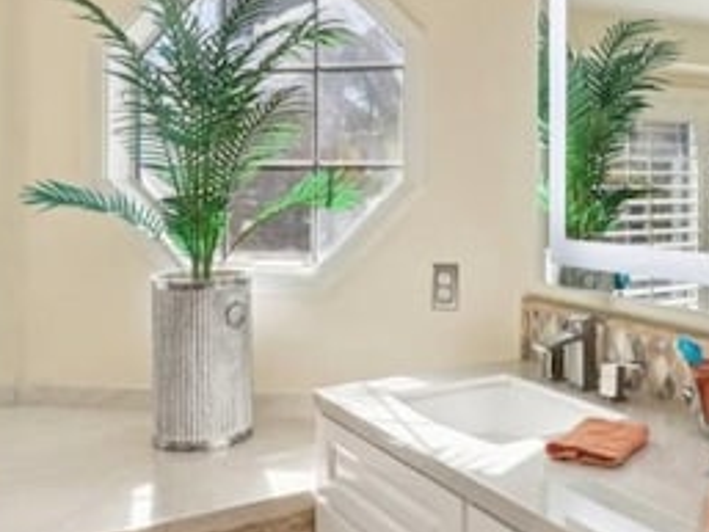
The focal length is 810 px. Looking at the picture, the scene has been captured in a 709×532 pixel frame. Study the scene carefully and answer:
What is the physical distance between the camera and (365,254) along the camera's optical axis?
8.39 feet

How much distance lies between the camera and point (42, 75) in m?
2.98

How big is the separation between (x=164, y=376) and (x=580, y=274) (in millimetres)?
1203

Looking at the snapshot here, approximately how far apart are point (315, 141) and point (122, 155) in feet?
2.20

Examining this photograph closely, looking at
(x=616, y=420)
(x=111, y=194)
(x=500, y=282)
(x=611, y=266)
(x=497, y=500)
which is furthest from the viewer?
(x=111, y=194)

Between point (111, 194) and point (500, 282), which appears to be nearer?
point (500, 282)

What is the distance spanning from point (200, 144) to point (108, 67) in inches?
28.6

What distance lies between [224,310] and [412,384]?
69cm

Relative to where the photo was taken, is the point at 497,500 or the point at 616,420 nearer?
the point at 497,500

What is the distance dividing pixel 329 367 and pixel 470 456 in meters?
1.24

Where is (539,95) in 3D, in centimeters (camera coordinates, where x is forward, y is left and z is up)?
(211, -50, 46)

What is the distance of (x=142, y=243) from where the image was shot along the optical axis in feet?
9.46

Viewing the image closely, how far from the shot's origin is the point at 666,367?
5.54ft

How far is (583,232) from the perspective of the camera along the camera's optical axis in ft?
6.61

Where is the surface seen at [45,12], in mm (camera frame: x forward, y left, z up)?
(2962, 983, 853)

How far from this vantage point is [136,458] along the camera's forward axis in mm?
2435

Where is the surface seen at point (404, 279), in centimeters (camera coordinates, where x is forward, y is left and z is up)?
(250, -17, -4)

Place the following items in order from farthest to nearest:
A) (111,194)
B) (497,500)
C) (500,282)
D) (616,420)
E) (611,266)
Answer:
(111,194) → (500,282) → (611,266) → (616,420) → (497,500)

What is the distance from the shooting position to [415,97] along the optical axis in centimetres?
248

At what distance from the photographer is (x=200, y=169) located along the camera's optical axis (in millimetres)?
2404

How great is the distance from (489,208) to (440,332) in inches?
15.7

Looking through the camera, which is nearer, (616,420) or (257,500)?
(616,420)

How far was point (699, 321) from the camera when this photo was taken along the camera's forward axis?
163cm
